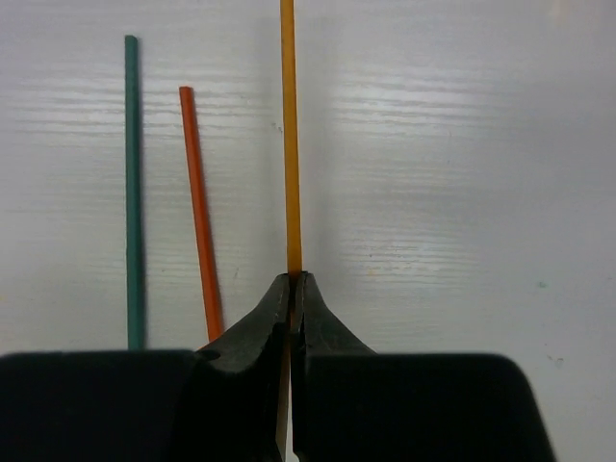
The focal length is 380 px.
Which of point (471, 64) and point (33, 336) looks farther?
point (33, 336)

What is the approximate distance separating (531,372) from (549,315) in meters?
0.033

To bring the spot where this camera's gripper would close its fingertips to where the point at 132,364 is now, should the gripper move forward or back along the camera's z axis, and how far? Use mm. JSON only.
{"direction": "back", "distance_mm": 116}

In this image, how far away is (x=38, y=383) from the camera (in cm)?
3.2

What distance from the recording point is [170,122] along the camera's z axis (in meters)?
0.154

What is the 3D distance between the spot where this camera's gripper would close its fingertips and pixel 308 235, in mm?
28

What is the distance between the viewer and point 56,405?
0.031 meters

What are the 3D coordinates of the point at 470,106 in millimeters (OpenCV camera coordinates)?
(67, -53, 157)

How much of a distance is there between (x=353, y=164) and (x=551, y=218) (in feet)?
0.312

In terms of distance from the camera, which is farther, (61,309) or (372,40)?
(61,309)

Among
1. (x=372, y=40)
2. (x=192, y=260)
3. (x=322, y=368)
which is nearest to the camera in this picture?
(x=322, y=368)

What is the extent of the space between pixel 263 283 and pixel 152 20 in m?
0.116

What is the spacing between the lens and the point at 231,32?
146mm

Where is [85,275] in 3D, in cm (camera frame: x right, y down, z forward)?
(-10.2, 1.9, 17.1)

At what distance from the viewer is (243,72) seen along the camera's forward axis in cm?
15.1

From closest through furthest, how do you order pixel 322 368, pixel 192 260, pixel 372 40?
pixel 322 368 → pixel 372 40 → pixel 192 260

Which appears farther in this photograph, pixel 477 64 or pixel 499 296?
pixel 499 296

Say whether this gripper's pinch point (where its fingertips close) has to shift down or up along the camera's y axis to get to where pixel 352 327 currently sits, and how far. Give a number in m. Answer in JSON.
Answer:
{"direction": "down", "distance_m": 0.026}

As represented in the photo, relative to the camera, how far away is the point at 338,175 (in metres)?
0.163

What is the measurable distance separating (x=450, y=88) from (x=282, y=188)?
0.081 metres

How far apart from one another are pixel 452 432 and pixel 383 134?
0.143 m

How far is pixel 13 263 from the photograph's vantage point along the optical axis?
16.8 centimetres

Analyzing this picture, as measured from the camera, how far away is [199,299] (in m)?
0.176

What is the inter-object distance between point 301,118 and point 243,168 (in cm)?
3.2

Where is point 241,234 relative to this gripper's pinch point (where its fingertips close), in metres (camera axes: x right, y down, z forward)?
(-0.025, -0.019, 0.019)

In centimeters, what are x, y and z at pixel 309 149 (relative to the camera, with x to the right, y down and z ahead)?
(0.0, -3.5, 15.9)

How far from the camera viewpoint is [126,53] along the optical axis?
14.6cm
